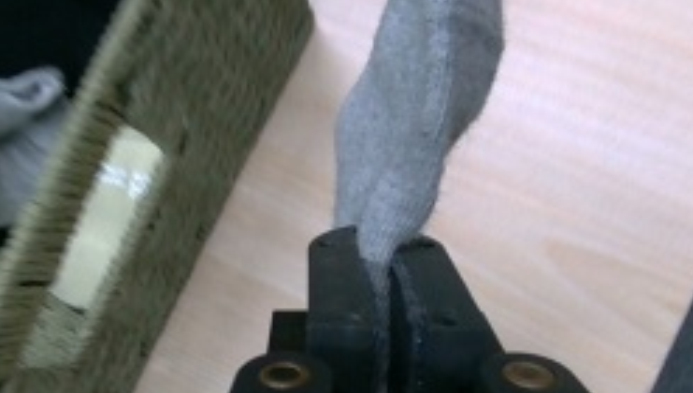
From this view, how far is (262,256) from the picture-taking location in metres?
0.265

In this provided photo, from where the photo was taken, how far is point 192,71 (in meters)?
0.194

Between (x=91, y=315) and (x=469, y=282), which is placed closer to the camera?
(x=91, y=315)

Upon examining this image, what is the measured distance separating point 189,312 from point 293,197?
0.226ft

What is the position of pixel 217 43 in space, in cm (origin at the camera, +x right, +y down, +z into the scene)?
(-4.2, -5.0, 20.1)

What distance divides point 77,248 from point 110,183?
32 millimetres

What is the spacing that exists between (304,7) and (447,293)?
19.6 centimetres

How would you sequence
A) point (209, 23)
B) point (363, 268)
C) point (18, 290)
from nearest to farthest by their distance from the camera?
1. point (363, 268)
2. point (18, 290)
3. point (209, 23)

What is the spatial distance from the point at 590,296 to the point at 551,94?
0.085 m

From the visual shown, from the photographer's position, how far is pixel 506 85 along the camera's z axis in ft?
0.868

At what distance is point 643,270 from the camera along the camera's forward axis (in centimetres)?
24.6

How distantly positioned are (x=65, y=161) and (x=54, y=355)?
0.494 feet

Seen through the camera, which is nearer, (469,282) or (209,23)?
(209,23)

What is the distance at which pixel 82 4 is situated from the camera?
0.272 m

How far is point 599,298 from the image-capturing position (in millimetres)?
246

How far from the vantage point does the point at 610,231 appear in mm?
250

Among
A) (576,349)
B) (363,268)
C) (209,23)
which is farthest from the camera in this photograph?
(576,349)

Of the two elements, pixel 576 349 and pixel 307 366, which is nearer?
pixel 307 366

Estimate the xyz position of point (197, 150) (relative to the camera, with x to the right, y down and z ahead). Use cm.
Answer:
(-5.3, -1.6, 21.8)

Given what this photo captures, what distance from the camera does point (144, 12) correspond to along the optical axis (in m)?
0.159

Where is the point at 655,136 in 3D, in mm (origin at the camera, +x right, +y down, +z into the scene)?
(124, -24, 254)

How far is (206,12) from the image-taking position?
0.187 meters

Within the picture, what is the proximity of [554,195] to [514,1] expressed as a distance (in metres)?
0.085
